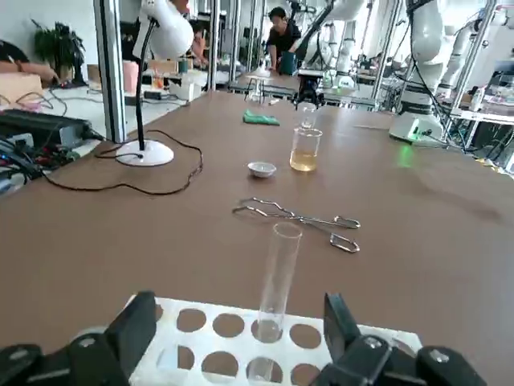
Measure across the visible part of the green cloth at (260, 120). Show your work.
True size ≈ 15.8 cm
Edges: (243, 115), (278, 125)
Size in pixels = sqrt((278 - 243)^2 + (125 - 115)^2) = 36 px
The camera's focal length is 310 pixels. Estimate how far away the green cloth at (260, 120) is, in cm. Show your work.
Depth = focal length * true size / size in pixels = 310 * 15.8 / 36 = 136.1 cm
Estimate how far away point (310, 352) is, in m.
0.21
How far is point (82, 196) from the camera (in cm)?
56.8
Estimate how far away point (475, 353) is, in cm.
34.3
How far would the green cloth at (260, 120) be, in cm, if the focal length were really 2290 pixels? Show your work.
Depth = focal length * true size / size in pixels = 2290 * 15.8 / 36 = 1005.1 cm
